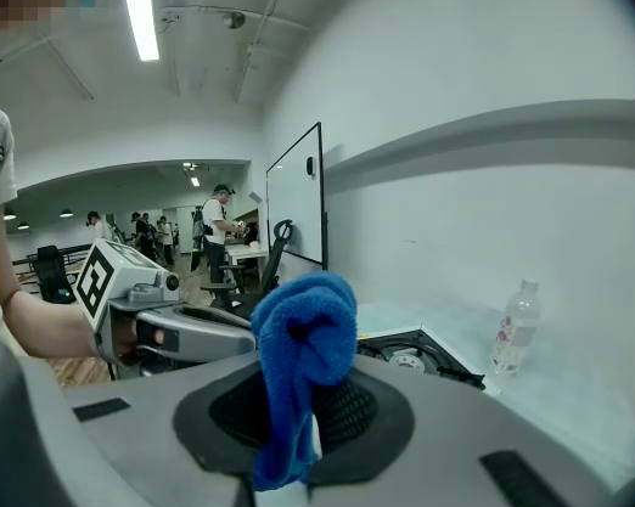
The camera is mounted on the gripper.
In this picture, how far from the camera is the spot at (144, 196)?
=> approx. 3.497 m
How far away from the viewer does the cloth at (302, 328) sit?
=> approx. 0.078 m
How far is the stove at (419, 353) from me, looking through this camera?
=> approx. 0.326 m
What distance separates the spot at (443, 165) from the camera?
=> approx. 0.713 m
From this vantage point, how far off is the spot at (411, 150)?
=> approx. 0.826 m
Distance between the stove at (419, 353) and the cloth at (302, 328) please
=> approx. 0.371 m
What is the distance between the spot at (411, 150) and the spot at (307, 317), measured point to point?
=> approx. 1.059 m
